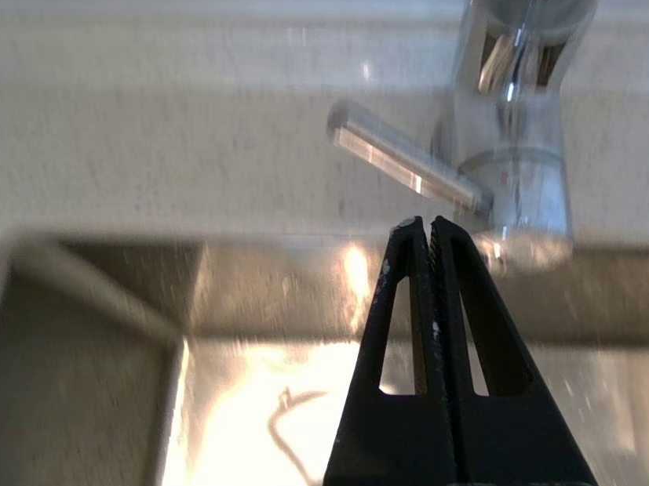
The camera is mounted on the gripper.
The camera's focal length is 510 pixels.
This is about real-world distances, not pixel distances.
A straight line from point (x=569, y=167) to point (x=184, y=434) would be 388mm long.
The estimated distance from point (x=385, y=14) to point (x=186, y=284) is 202mm.
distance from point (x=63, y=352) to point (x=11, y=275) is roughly 73mm
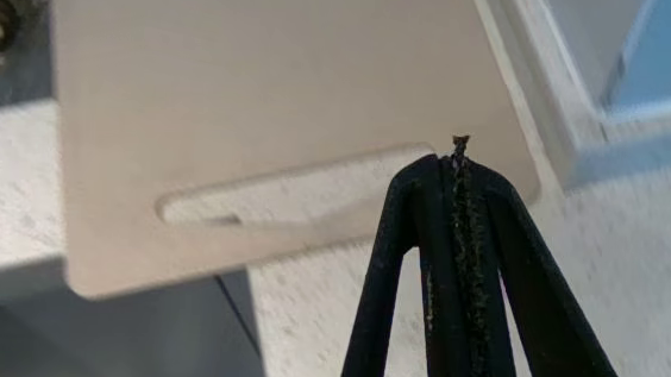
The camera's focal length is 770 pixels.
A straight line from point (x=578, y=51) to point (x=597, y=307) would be 121mm long.
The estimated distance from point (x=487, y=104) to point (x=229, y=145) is 141mm.
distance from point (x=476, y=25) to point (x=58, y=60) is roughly 243mm
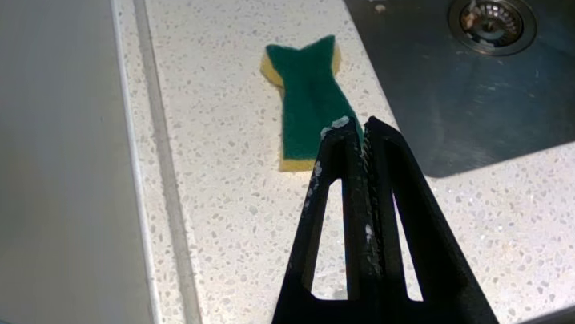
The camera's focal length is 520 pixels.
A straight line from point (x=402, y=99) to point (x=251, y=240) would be 374mm long.
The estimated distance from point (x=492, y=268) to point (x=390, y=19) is 466mm.
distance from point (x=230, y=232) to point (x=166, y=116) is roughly 100mm
